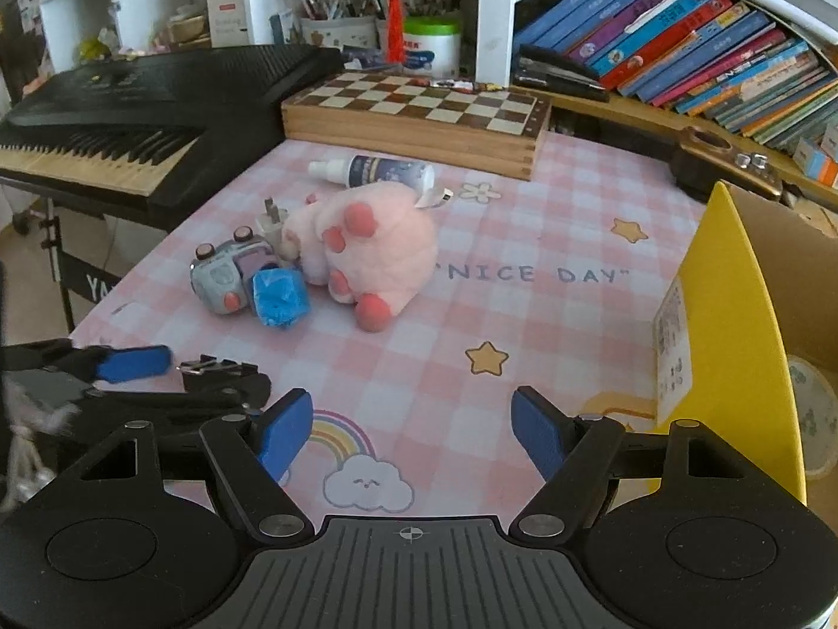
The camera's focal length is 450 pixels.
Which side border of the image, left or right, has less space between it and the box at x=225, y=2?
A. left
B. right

A.

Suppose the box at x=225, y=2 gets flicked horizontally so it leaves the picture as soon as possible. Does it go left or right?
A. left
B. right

A.

